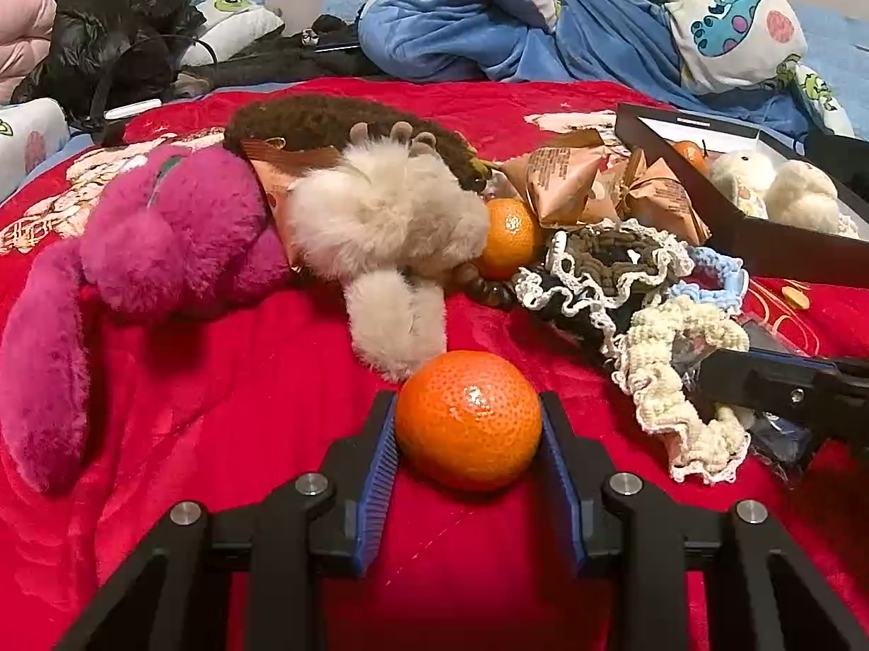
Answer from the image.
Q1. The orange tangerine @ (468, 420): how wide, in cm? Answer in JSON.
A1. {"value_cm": 3.6}

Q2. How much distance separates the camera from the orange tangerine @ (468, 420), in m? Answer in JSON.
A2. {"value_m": 0.095}

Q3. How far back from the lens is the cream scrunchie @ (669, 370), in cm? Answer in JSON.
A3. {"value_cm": 12.9}

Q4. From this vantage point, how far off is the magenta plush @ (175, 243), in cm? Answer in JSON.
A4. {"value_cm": 11.9}

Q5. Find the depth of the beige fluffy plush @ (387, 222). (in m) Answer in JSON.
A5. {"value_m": 0.147}

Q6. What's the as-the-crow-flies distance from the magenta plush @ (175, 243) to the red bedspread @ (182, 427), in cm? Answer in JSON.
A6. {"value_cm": 6.1}

